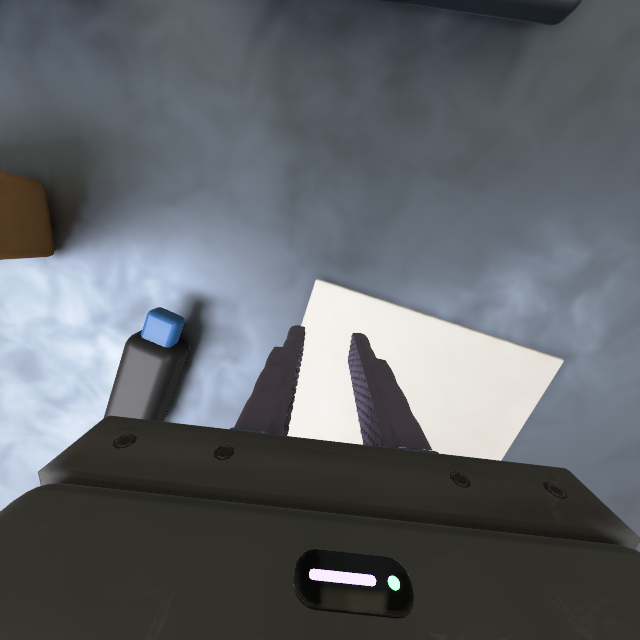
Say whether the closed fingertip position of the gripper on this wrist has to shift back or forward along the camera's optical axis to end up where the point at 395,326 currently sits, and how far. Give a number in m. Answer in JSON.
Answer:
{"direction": "forward", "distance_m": 0.076}

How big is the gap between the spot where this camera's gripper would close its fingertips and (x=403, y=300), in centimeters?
11.6

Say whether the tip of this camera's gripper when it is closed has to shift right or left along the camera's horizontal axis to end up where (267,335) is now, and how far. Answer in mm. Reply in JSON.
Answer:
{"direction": "left", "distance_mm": 62}

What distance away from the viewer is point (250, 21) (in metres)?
0.219

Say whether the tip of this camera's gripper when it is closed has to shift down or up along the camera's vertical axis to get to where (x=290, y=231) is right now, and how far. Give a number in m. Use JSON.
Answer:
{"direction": "up", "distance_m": 0.104}

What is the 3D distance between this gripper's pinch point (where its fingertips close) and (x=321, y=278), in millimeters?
91

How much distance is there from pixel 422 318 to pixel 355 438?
0.160 m

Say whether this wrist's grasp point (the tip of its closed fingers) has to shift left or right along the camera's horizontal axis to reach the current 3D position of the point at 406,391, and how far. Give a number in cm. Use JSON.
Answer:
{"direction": "right", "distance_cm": 9.1}

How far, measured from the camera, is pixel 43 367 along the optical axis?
12.14 inches

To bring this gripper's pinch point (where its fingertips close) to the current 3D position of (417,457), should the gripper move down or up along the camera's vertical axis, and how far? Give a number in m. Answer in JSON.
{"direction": "down", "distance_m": 0.019}

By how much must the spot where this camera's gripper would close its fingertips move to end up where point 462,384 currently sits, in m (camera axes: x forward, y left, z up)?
(0.093, -0.152, -0.053)

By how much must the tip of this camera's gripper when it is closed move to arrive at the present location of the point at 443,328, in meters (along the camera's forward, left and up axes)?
(0.076, -0.123, 0.009)

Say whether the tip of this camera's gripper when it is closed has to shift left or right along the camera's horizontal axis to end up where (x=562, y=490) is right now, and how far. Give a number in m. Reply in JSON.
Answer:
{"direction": "right", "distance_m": 0.055}

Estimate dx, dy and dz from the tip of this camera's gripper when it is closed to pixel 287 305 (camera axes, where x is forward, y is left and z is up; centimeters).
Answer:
(7.7, 3.9, 3.3)

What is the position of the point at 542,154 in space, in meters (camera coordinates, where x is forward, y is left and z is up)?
(0.243, -0.198, 0.147)

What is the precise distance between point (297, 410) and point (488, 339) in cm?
22.0

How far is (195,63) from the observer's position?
0.228 m

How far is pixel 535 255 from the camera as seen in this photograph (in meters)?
0.267

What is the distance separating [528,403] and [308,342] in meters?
0.256

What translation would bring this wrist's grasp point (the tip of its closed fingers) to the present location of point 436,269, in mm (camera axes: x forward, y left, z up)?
(65, -111, 69)
